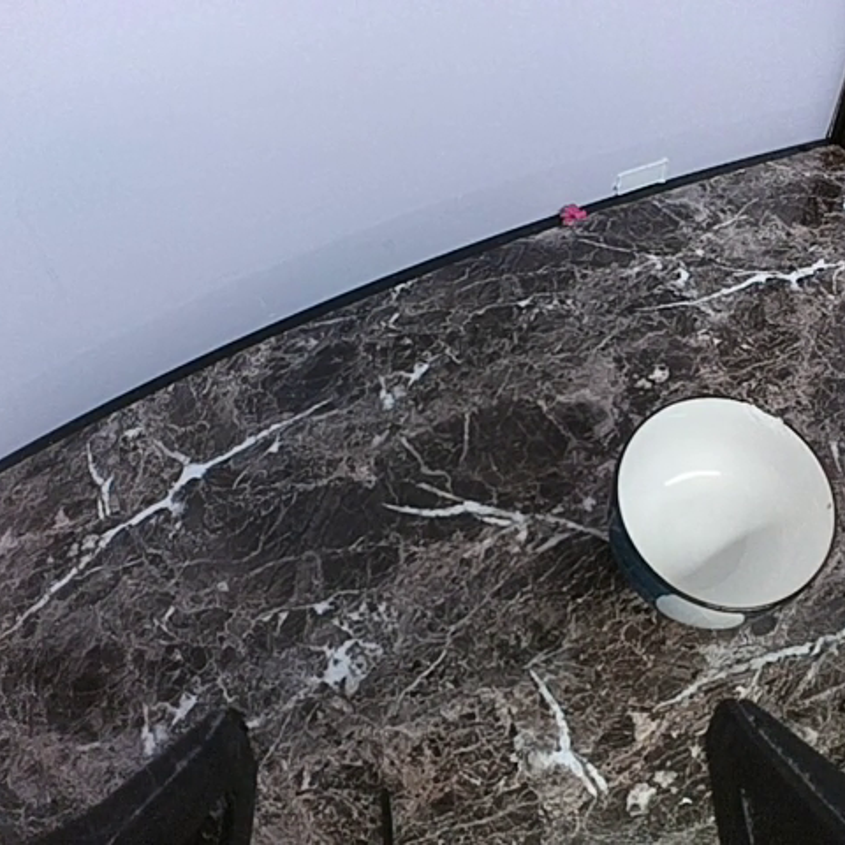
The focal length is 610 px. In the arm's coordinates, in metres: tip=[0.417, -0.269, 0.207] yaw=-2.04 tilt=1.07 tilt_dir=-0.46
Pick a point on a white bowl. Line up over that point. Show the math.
White bowl: pixel (724, 500)
Spot straight below the gripper: (494, 793)
Gap right in the image ≈ 0.128 m
Gap up in the image ≈ 0.139 m
Image right, in the arm's axes = (cos(yaw), sin(yaw)) = (cos(-2.04), sin(-2.04)) = (-0.452, -0.892)
Image up, in the arm's axes = (-sin(yaw), cos(yaw)) = (0.892, -0.452)
Move = gap right × image right + gap up × image up = 0.128 × (-0.452, -0.892) + 0.139 × (0.892, -0.452) = (0.066, -0.177) m
Target = tip + move = (0.417, -0.269) + (0.066, -0.177) = (0.483, -0.446) m
Length of the move = √(0.066² + (-0.177)²) = 0.189 m
Lined up before moving (within 0.02 m)? 0.189 ≥ 0.02, so no
